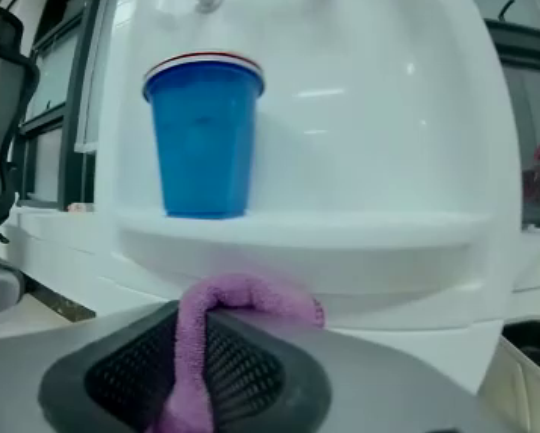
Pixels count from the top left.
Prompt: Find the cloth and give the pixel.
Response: (197, 383)

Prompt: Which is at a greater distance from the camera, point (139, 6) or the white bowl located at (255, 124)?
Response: There isn't a white bowl in this view.

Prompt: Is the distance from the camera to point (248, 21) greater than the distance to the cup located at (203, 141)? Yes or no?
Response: Yes

